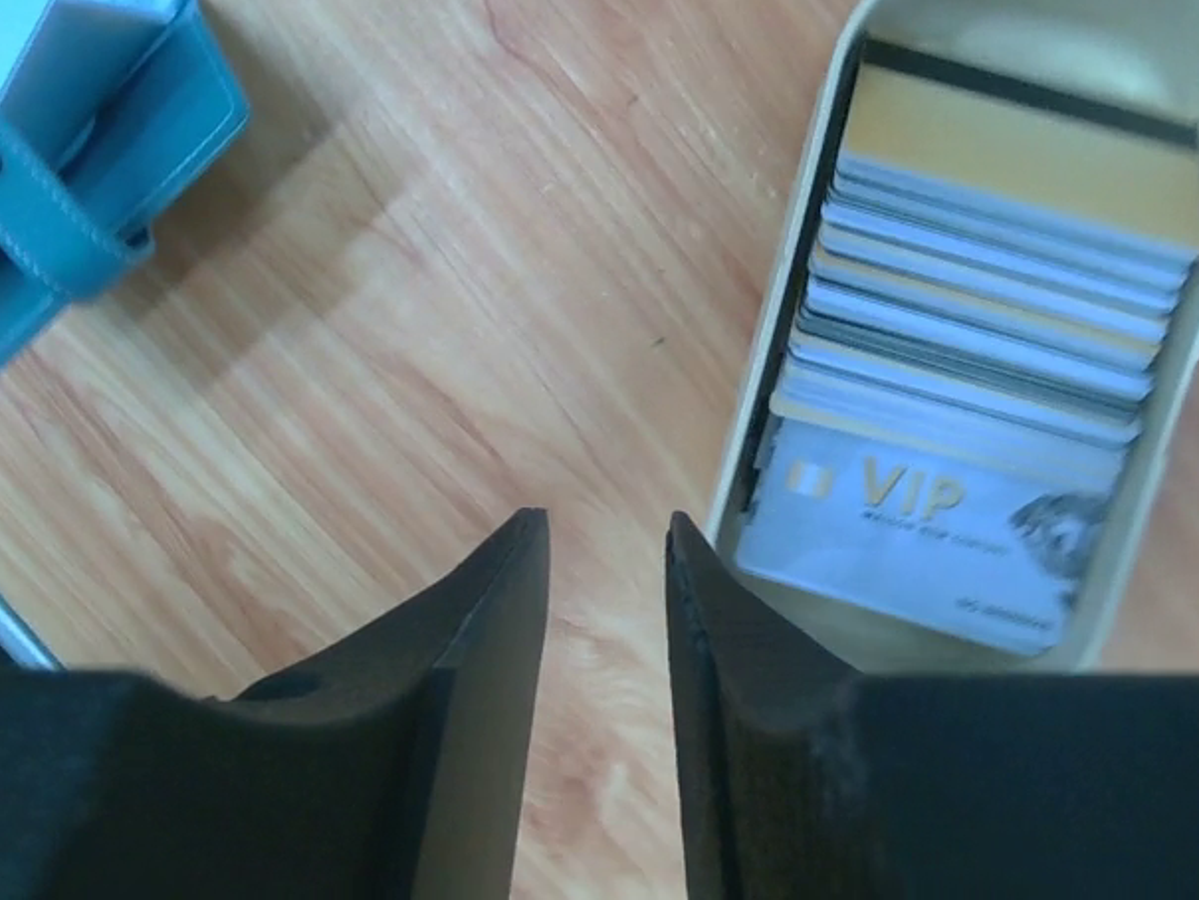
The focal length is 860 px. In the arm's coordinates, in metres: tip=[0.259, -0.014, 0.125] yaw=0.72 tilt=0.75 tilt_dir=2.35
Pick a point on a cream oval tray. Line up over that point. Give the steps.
Cream oval tray: at (1116, 26)
Going straight down, the gripper lands at: (635, 443)
Error right in the picture ≈ 0.122 m
Error up in the picture ≈ 0.111 m
Picture right, in the arm's axes = (cos(yaw), sin(yaw)) = (cos(0.72), sin(0.72)) = (0.752, 0.659)
Picture up, in the arm's axes = (-sin(yaw), cos(yaw)) = (-0.659, 0.752)
Move = error right × picture right + error up × picture up = 0.122 × (0.752, 0.659) + 0.111 × (-0.659, 0.752) = (0.019, 0.164) m
New position = tip + move = (0.259, -0.014) + (0.019, 0.164) = (0.278, 0.150) m
Length of the move = √(0.019² + 0.164²) = 0.165 m
Already lined up (within 0.02 m)? 0.165 ≥ 0.02, so no
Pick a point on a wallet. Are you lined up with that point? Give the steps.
Wallet: at (26, 157)
Going straight down, the gripper lands at: (635, 443)
Error right in the picture ≈ -0.127 m
Error up in the picture ≈ 0.072 m
Picture right, in the arm's axes = (cos(yaw), sin(yaw)) = (cos(0.72), sin(0.72)) = (0.752, 0.659)
Picture up, in the arm's axes = (-sin(yaw), cos(yaw)) = (-0.659, 0.752)
Move = error right × picture right + error up × picture up = -0.127 × (0.752, 0.659) + 0.072 × (-0.659, 0.752) = (-0.143, -0.030) m
New position = tip + move = (0.259, -0.014) + (-0.143, -0.030) = (0.116, -0.044) m
Length of the move = √((-0.143)² + (-0.030)²) = 0.146 m
Lined up (within 0.02 m)? 0.146 ≥ 0.02, so no
